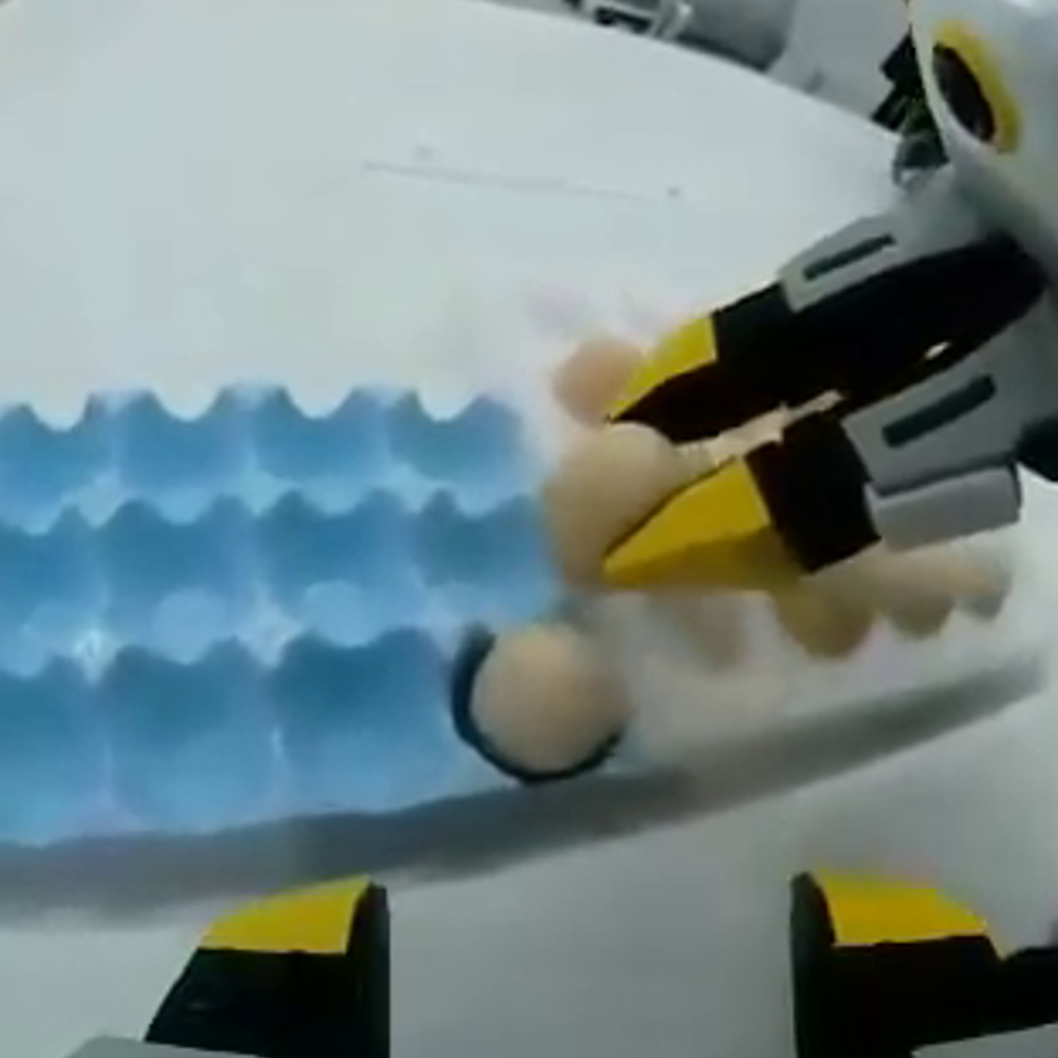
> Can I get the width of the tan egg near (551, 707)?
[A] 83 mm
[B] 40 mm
[B]
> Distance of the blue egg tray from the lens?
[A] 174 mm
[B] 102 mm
[A]
